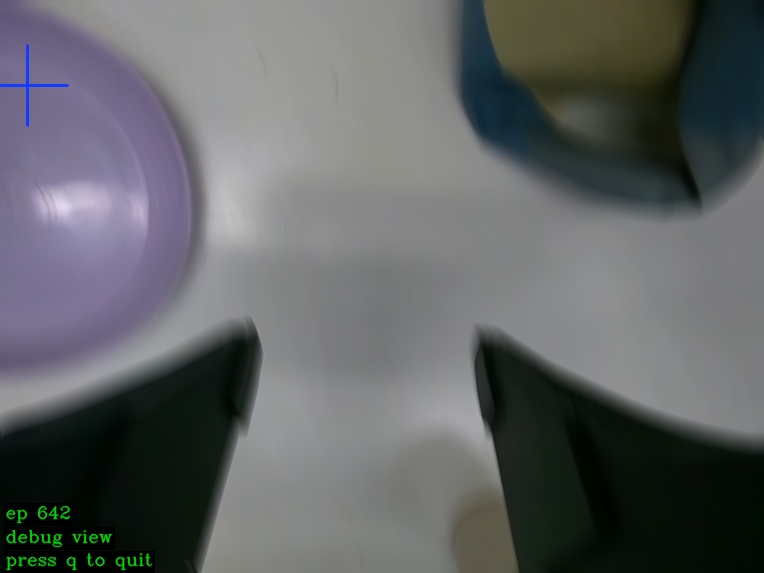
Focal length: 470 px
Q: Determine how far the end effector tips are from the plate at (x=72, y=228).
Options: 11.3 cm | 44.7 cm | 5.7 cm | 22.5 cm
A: 22.5 cm
